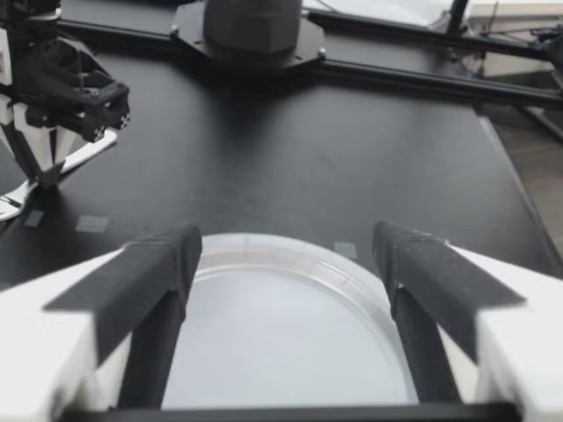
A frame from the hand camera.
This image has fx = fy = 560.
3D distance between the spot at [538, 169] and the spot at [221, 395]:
186.8 cm
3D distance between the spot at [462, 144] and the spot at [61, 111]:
43.0 cm
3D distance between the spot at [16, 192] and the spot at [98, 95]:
14.0 cm
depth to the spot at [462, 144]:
64.1 cm
